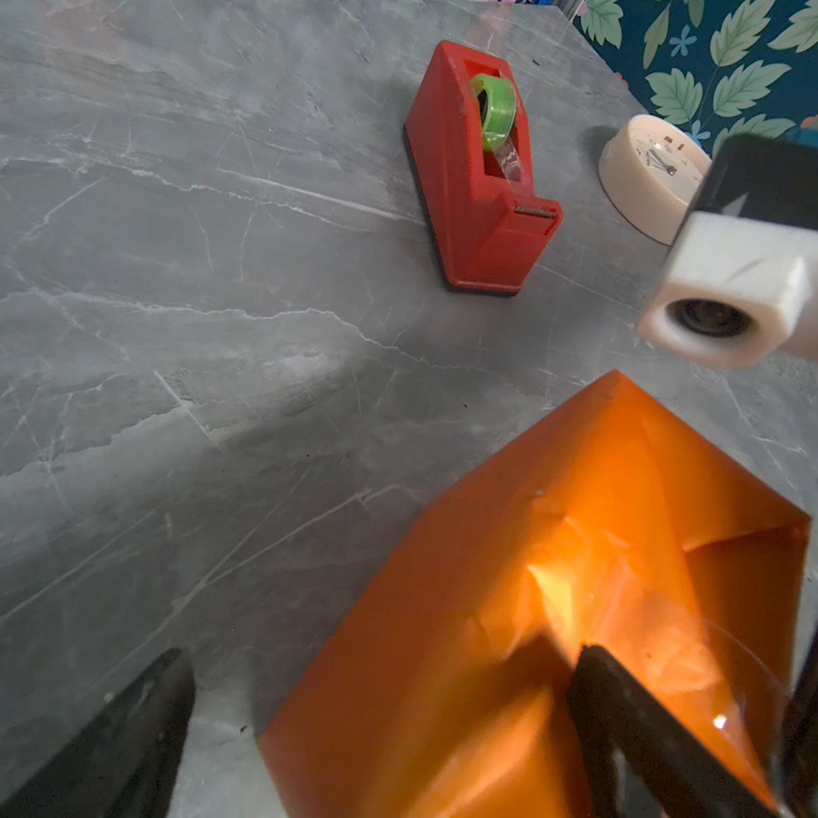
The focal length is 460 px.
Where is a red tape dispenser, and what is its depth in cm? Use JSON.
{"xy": [469, 129], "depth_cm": 29.2}
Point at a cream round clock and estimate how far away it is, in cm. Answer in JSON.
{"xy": [655, 165], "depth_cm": 43.7}
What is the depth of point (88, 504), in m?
0.19
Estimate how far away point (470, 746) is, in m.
0.08
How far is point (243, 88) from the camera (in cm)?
32.5
